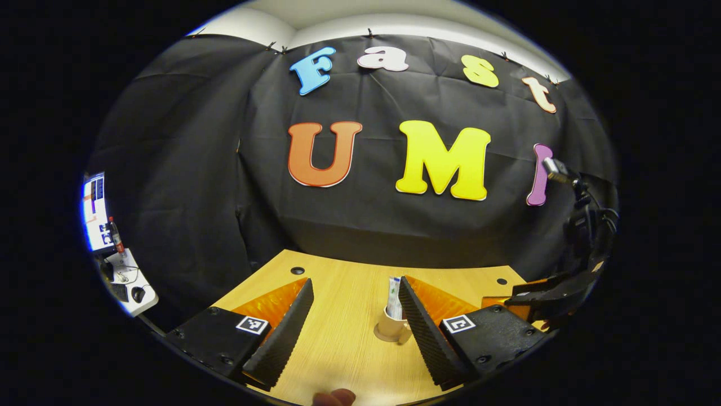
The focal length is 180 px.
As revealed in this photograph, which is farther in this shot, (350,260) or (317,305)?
(350,260)

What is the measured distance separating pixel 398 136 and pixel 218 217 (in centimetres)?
77.7

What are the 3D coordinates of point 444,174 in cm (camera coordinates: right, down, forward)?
(29.3, -12.2, 56.4)

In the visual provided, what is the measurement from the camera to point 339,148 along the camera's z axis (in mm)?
627

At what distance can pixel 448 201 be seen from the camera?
567 mm

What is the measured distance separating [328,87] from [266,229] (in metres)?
0.741

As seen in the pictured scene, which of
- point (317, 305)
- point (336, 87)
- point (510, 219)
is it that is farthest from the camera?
point (336, 87)

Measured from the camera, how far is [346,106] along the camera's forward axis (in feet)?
1.989

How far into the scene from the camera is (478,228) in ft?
1.803

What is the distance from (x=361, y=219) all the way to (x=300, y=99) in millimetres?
646

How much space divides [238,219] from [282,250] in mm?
244

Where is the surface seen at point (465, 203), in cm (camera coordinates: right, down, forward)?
(37.4, -0.6, 55.3)

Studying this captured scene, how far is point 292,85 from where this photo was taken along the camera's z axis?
61.8cm

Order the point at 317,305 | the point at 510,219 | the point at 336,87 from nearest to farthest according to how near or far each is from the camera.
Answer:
the point at 317,305, the point at 510,219, the point at 336,87

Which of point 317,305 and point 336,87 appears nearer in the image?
point 317,305

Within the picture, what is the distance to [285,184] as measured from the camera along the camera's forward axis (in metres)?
0.650

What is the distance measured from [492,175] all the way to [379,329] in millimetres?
658

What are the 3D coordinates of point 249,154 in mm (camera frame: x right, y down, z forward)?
(-452, -235, 599)

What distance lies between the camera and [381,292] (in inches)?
18.69

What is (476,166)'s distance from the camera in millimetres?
527

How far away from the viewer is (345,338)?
0.963ft

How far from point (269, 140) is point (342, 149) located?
311 millimetres
